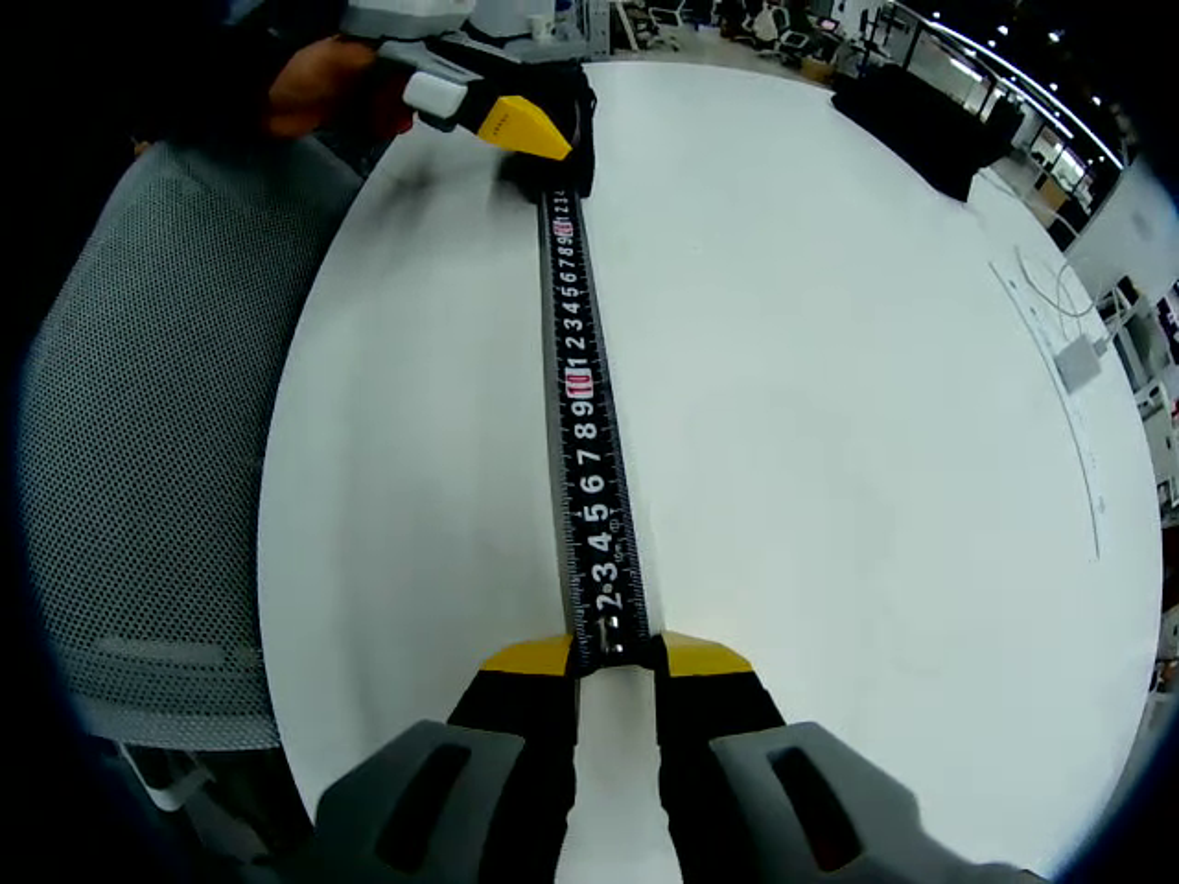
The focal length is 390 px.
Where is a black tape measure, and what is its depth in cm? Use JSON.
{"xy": [603, 579], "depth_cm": 12.1}
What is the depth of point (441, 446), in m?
0.150
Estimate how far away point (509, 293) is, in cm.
17.7
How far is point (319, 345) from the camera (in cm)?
17.4
